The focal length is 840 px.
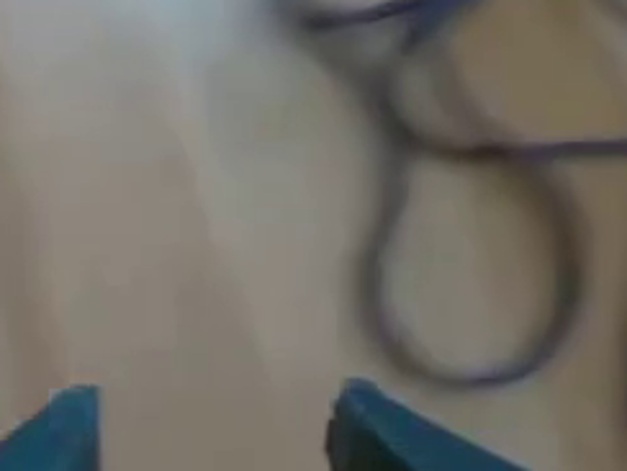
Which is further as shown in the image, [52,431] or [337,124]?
[337,124]

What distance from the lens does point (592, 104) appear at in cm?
16.3

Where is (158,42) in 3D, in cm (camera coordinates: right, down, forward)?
(-2.9, -3.5, 15.2)

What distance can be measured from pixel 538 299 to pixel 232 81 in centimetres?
6.6

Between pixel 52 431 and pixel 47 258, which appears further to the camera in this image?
pixel 47 258

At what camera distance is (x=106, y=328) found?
14.3cm

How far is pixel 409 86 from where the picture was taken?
0.519 ft

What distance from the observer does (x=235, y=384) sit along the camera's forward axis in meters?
0.145

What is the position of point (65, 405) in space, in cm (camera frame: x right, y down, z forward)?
(-2.7, 1.9, 8.9)

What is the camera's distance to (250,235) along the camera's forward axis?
15.0 cm

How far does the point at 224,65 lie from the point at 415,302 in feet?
0.178

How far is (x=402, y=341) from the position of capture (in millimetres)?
151

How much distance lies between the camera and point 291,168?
0.153m

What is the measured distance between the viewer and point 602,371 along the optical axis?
156 millimetres

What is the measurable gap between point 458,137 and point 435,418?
1.96 inches

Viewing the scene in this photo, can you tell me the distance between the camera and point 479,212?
0.515 feet

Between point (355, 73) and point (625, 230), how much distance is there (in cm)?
5.5

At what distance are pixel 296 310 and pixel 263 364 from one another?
0.011 meters

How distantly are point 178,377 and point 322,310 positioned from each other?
0.028m

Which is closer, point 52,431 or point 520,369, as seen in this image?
point 52,431

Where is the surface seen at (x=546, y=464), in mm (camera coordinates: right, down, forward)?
(39, 39, 152)
